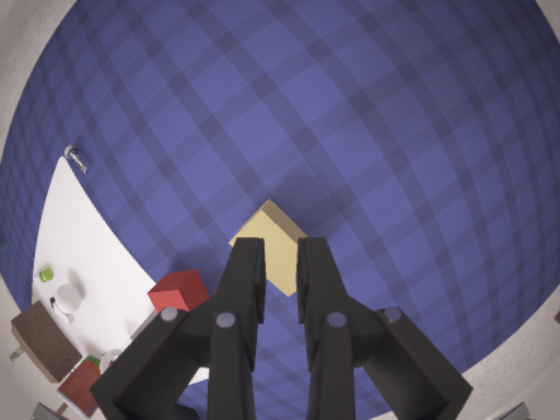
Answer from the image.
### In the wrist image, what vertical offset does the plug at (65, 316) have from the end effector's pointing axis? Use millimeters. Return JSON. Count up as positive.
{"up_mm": -188}

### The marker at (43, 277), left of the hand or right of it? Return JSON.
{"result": "left"}

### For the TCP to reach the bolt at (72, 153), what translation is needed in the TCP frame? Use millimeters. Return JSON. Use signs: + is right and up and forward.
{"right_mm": -205, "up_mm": 36, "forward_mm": 93}

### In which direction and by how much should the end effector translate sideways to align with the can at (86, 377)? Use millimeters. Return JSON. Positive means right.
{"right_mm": -320}

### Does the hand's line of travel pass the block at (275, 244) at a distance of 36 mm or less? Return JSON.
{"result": true}

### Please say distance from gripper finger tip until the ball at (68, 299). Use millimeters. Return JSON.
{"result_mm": 293}

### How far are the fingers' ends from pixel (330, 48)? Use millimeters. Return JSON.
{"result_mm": 141}

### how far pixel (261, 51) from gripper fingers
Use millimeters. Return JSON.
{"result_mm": 138}

